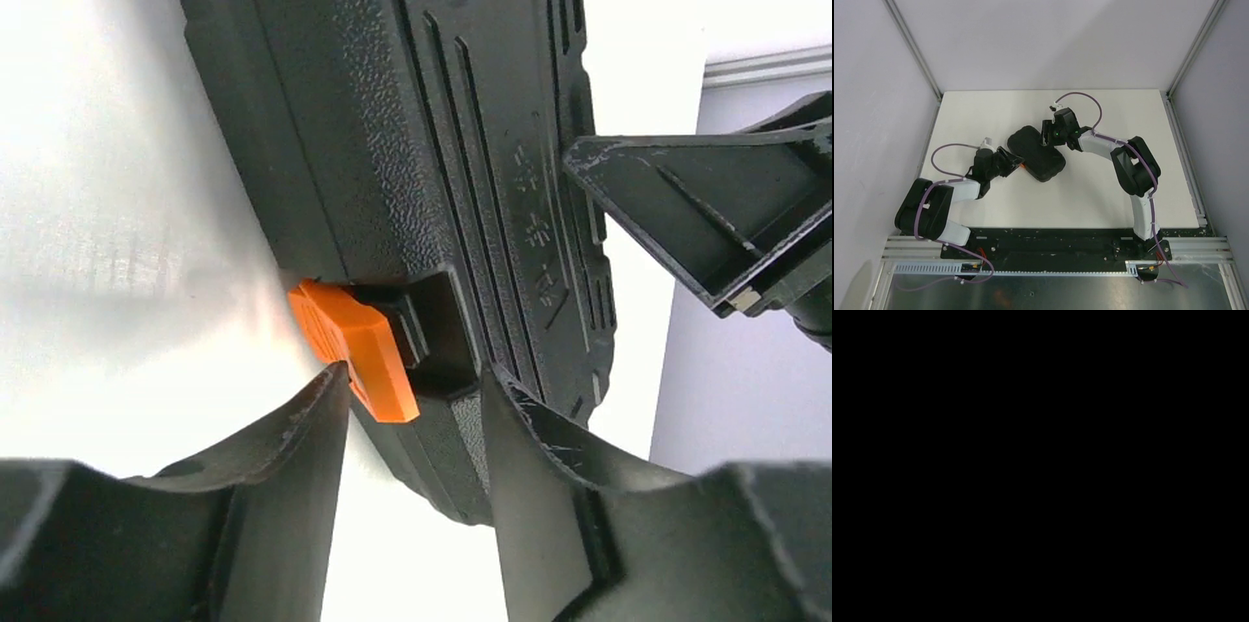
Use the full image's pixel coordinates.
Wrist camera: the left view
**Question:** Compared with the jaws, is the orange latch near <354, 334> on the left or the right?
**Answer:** Left

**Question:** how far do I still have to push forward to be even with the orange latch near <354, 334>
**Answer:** 15 millimetres

